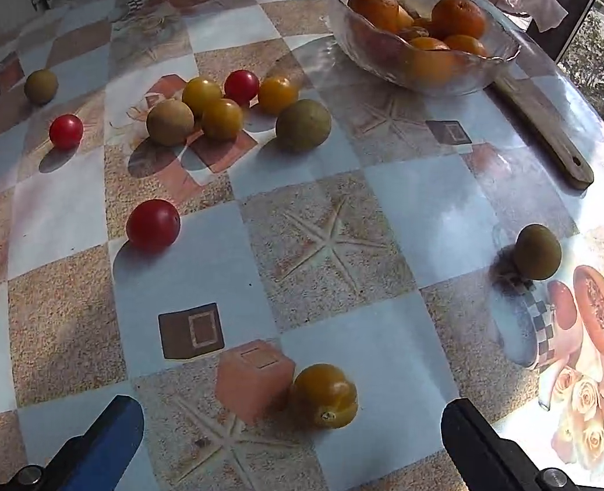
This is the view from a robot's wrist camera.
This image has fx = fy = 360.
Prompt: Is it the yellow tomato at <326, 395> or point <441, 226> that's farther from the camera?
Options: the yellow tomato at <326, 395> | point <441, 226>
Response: point <441, 226>

